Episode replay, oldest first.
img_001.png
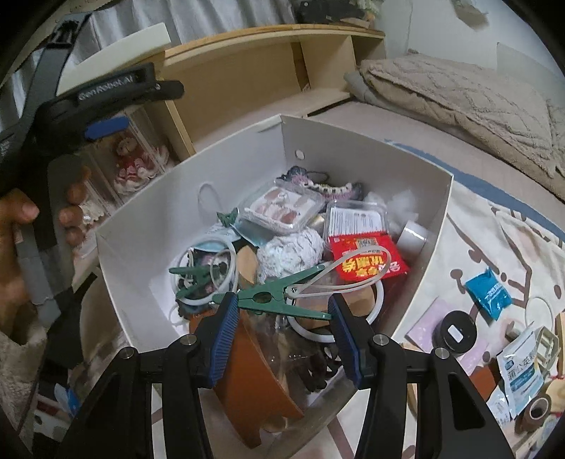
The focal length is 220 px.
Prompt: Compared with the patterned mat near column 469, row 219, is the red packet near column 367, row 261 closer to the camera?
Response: yes

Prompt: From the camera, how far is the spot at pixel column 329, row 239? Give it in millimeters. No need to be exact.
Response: It's about 211 millimeters away.

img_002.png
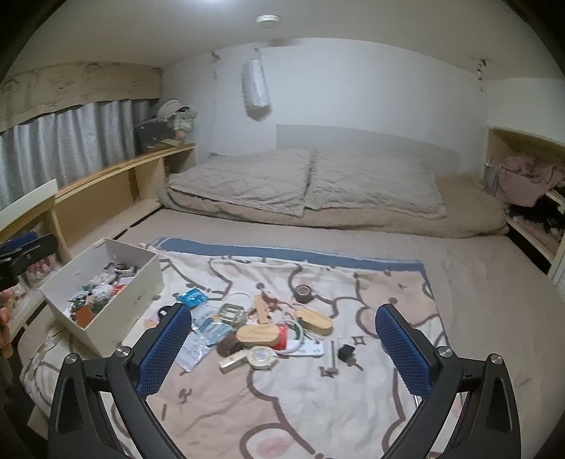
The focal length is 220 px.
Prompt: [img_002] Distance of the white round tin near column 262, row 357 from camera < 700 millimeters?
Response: yes

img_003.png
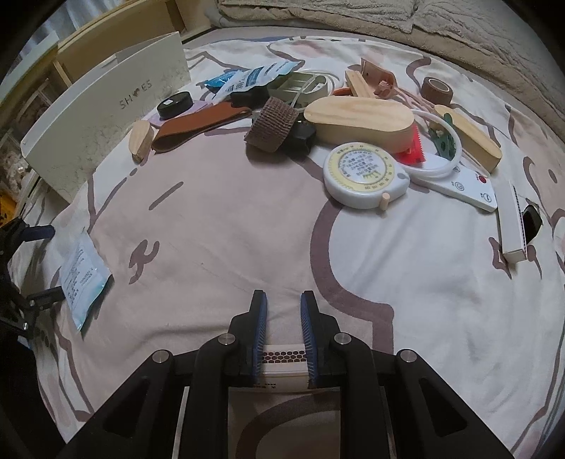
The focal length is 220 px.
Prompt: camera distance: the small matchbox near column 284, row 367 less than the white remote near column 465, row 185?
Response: yes

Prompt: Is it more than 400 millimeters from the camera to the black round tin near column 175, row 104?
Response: no

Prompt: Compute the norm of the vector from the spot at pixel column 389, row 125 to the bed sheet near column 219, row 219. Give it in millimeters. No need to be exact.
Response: It comes to 136 millimeters.

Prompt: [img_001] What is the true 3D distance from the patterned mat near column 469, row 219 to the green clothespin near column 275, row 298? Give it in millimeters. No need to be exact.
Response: Just about 320 millimeters.

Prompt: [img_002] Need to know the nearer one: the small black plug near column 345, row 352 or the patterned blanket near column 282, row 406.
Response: It's the patterned blanket.

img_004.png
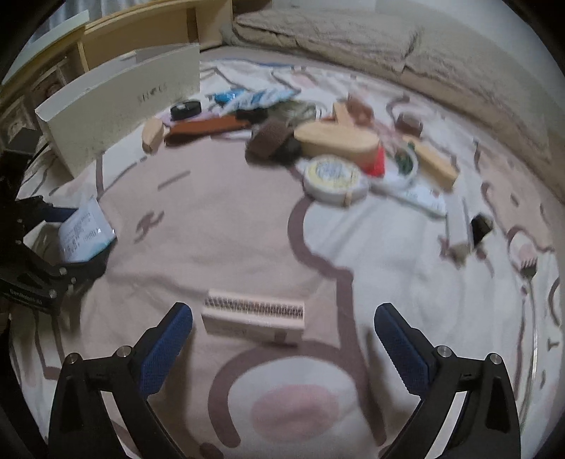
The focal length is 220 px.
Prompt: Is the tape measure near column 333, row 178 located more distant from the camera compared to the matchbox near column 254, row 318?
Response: yes

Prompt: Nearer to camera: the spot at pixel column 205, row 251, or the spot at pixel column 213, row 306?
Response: The spot at pixel column 213, row 306 is closer.

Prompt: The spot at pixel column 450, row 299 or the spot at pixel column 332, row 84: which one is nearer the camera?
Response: The spot at pixel column 450, row 299 is in front.

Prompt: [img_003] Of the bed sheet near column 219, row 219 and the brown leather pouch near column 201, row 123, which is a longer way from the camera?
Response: The brown leather pouch.

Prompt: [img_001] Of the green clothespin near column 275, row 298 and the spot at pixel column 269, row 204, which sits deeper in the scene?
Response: The spot at pixel column 269, row 204 sits farther back.

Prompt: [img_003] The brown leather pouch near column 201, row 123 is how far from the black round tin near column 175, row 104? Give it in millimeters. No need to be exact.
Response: Roughly 74 millimeters.

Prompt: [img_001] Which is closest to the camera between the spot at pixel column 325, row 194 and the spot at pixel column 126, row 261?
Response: The spot at pixel column 126, row 261.

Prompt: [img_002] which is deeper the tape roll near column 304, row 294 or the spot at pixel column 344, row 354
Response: The tape roll near column 304, row 294 is the farther one.

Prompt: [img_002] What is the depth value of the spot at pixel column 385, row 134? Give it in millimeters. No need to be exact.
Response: Around 1027 millimeters.

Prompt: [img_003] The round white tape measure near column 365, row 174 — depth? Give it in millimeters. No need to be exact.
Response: The camera is 126 millimeters from the round white tape measure near column 365, row 174.

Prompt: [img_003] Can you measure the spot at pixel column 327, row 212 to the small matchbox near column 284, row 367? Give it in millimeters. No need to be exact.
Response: Roughly 92 millimeters.

